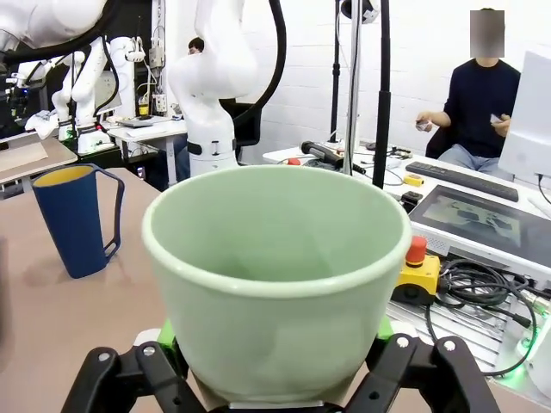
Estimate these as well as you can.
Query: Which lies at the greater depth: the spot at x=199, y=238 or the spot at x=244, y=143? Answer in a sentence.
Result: The spot at x=244, y=143 is the more distant one.
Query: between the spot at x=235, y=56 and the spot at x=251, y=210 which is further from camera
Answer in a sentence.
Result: The spot at x=235, y=56 is the farther one.
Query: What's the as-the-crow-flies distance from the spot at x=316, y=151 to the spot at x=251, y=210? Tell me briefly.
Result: Estimated: 0.941m.
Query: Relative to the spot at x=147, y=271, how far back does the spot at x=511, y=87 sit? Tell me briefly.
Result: 0.774m more distance.
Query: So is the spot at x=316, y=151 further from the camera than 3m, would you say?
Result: no
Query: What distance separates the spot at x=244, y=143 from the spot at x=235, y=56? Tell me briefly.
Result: 2.246m or so.
